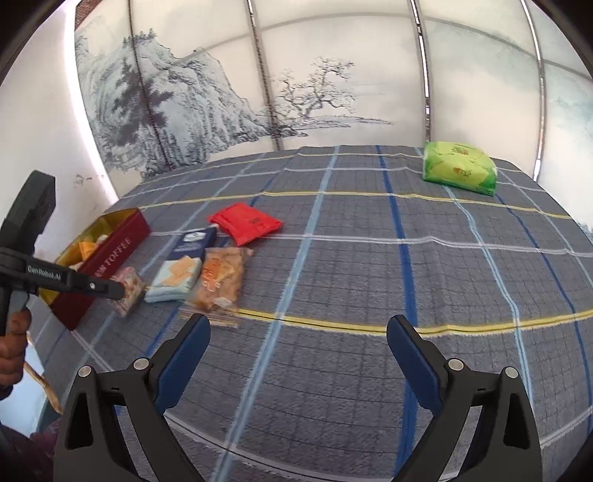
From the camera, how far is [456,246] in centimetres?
20.2

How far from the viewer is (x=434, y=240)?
214 millimetres

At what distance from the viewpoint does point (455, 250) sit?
0.646 feet

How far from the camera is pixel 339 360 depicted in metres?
0.140

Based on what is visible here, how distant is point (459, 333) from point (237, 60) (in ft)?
2.775

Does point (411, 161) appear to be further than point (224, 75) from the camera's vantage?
No

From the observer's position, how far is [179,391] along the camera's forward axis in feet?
0.213

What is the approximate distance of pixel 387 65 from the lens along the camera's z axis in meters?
0.447

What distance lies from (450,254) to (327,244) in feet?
0.433

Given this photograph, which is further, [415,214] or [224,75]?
[224,75]

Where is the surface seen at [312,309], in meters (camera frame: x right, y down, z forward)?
(0.013, 0.046, 0.179)

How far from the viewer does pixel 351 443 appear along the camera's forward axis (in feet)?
0.308

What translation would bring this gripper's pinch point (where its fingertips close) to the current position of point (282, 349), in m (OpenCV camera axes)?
(-0.012, 0.034, 0.025)

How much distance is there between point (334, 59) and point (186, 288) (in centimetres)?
69.0

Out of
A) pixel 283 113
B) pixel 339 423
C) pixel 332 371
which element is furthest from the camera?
pixel 283 113

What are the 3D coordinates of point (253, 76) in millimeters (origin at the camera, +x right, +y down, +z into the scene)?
(-140, -560, 566)

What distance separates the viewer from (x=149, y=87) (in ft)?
1.892

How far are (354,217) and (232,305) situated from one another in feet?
0.574

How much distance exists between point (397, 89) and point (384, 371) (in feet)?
2.273

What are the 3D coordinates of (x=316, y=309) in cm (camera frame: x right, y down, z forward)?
(1.5, 4.6, 17.7)

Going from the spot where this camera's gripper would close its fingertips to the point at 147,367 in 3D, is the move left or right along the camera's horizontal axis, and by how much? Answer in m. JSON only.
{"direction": "left", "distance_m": 0.054}

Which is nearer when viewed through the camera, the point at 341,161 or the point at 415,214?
the point at 415,214

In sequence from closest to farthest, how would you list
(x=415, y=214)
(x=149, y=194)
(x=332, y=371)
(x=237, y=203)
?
(x=332, y=371) → (x=415, y=214) → (x=237, y=203) → (x=149, y=194)

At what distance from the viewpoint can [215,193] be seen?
1.378 feet

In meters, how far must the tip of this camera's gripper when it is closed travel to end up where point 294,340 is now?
0.041

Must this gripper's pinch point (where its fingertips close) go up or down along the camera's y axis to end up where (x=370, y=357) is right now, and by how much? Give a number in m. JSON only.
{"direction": "down", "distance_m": 0.035}

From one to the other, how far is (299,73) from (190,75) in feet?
1.291
